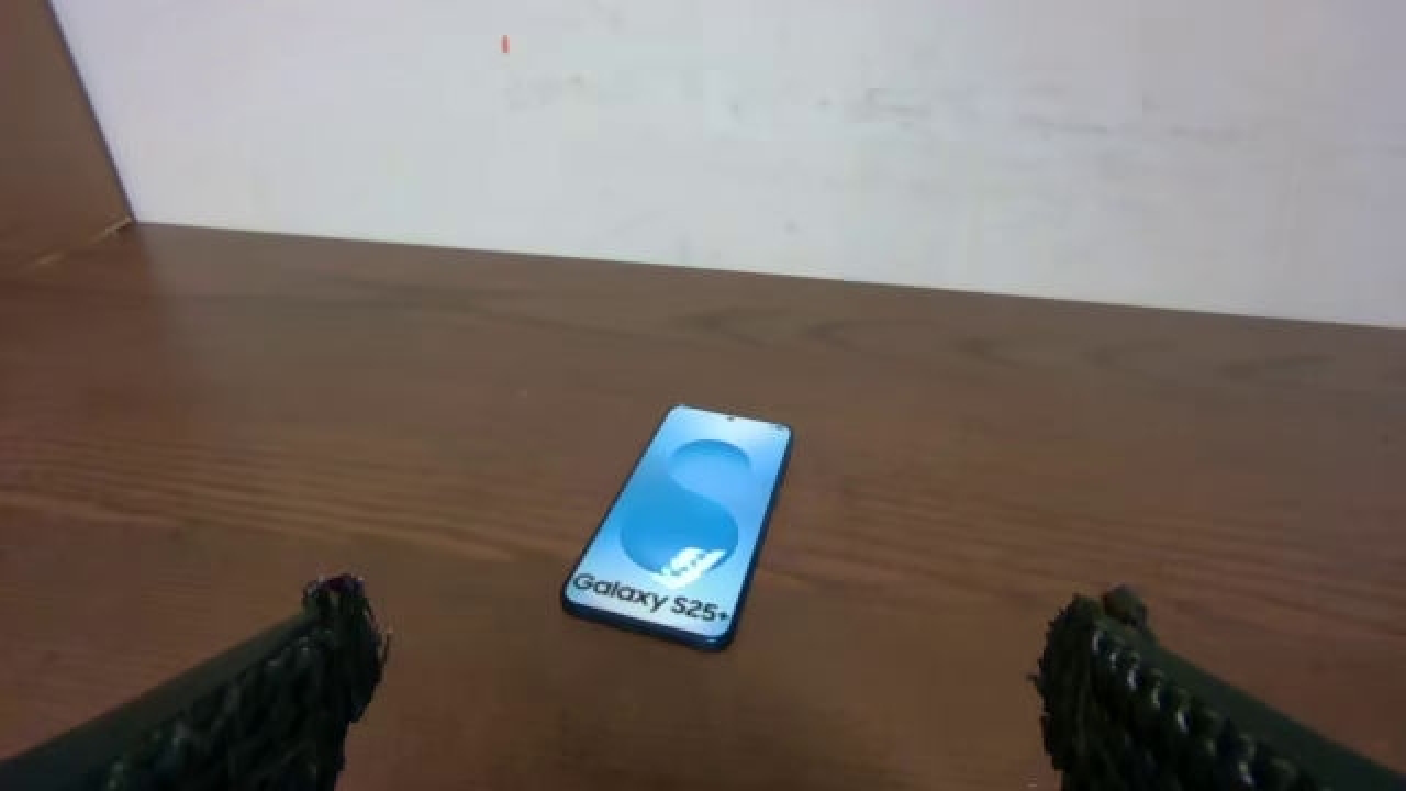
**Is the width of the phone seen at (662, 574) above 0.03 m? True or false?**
True

